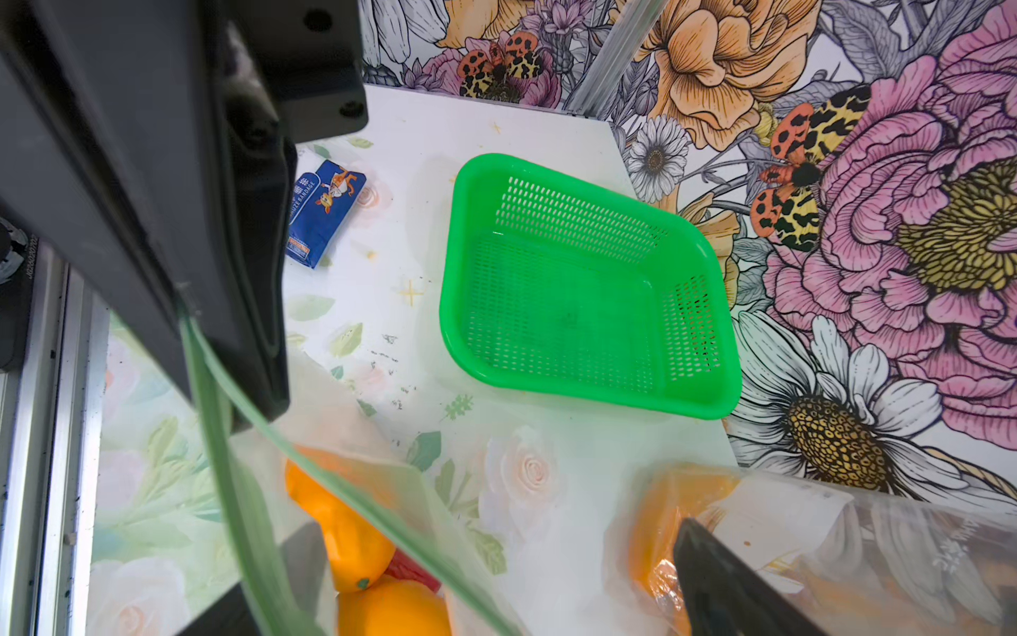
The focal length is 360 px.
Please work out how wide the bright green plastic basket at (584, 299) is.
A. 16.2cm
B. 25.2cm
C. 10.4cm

B

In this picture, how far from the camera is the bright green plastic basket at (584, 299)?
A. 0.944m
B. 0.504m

B

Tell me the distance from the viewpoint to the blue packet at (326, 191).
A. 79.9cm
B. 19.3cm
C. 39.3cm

C

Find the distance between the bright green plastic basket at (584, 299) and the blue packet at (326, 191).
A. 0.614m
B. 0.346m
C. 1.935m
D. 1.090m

B

